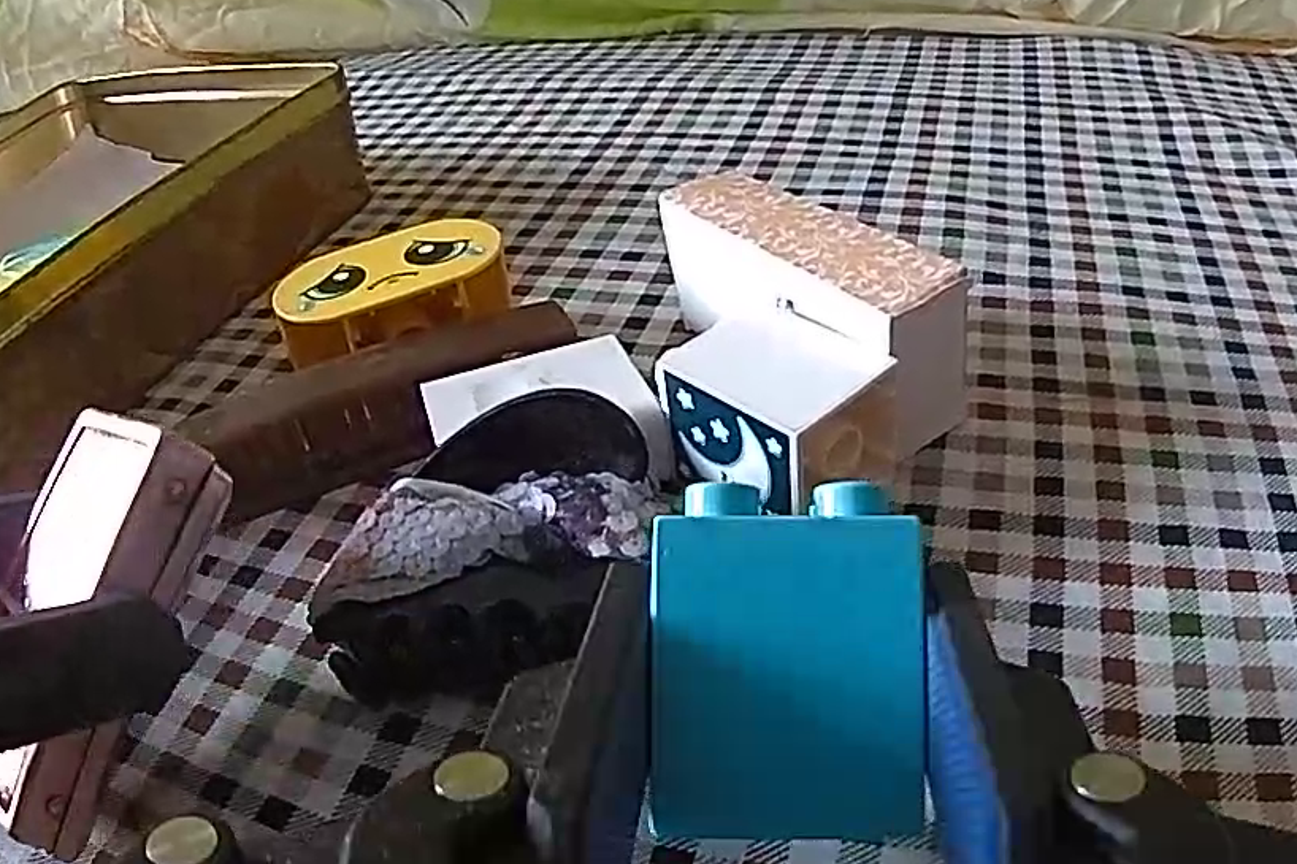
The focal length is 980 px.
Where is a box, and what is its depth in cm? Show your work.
Position in the image: (746, 244)
Edges: (662, 195), (965, 383)
Size in the image = √((965 − 662)² + (383 − 195)²) = 357 px
Real size ≈ 8.4 cm
Distance = focal length × real size ÷ size in the image = 980 × 8.4 ÷ 357 = 23.1 cm
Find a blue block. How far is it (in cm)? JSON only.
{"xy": [788, 631], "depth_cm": 10.4}
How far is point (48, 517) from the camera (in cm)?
13.4
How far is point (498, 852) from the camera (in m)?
0.071
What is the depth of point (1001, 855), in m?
0.070
